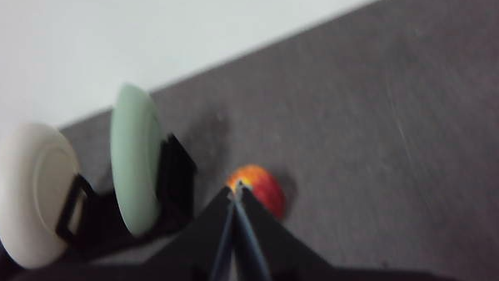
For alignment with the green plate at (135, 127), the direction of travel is left.
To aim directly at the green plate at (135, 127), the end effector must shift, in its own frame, down.
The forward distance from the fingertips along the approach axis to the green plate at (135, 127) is 268 millimetres.
